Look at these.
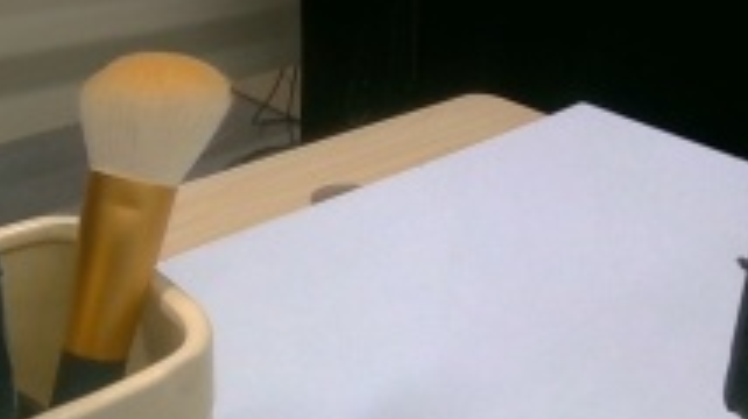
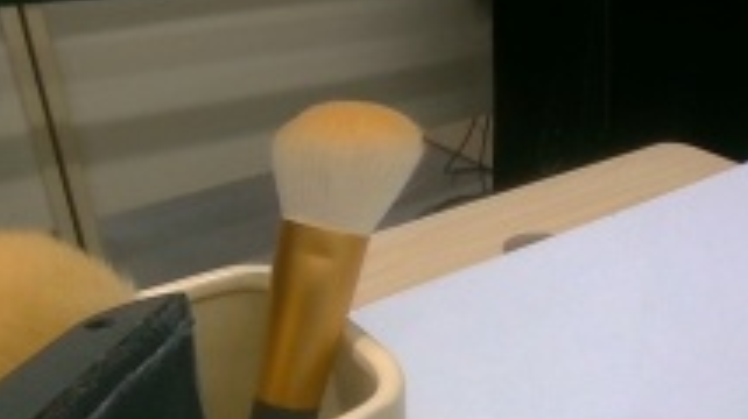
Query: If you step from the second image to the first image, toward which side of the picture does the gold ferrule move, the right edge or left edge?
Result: left edge
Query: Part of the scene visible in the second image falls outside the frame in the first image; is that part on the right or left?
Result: left
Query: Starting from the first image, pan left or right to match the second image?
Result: left
